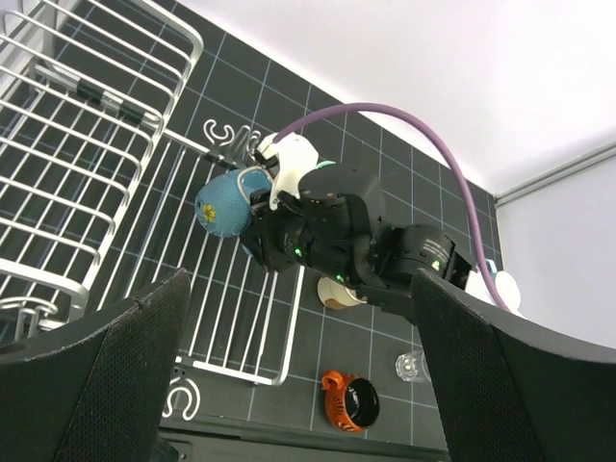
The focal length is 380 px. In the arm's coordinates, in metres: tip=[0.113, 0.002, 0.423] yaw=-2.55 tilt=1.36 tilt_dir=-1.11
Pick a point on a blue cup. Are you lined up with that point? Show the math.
Blue cup: at (223, 201)
Going straight down, the gripper lands at: (129, 372)
Error right in the picture ≈ 0.053 m
Error up in the picture ≈ 0.191 m
Picture right, in the arm's axes = (cos(yaw), sin(yaw)) = (cos(-2.55), sin(-2.55)) = (-0.830, -0.558)
Picture up, in the arm's axes = (-sin(yaw), cos(yaw)) = (0.558, -0.830)
Move = error right × picture right + error up × picture up = 0.053 × (-0.830, -0.558) + 0.191 × (0.558, -0.830) = (0.063, -0.188) m
Goal = tip + move = (0.113, 0.002) + (0.063, -0.188) = (0.176, -0.186) m
Distance to move = √(0.063² + (-0.188)²) = 0.198 m
Lined up (within 0.02 m)? 0.198 ≥ 0.02, so no
